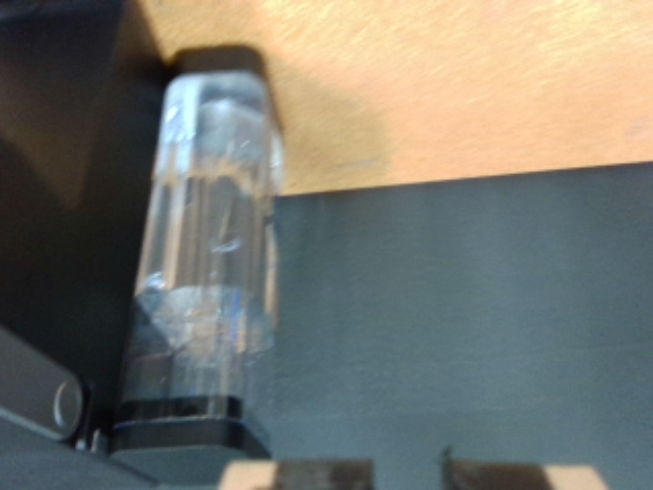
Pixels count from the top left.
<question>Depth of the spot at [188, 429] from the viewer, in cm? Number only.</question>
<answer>34.7</answer>
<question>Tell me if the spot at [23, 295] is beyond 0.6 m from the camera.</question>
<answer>nope</answer>
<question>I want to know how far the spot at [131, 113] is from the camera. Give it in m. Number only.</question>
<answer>0.424</answer>
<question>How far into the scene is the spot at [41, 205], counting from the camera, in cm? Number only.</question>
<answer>30.8</answer>
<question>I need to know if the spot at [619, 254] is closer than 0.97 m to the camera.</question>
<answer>yep</answer>
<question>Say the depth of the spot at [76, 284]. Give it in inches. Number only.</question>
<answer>13.2</answer>
